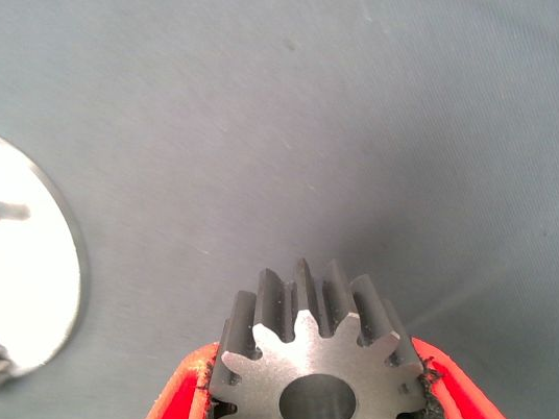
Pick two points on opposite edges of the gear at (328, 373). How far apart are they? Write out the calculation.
True size ≈ 4.0 cm
Endpoints: (220, 347), (423, 396)
Size in pixels = √((423 - 220)² + (396 - 347)²) = 209 px
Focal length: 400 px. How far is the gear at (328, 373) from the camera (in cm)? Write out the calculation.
Depth = focal length · true size / size in pixels = 400 · 4.0 / 209 = 7.7 cm
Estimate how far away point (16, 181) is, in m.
0.17
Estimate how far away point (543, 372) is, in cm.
18.5
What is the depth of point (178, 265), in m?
0.18
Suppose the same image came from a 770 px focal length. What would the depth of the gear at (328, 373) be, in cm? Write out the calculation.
Depth = focal length · true size / size in pixels = 770 · 4.0 / 209 = 14.7 cm
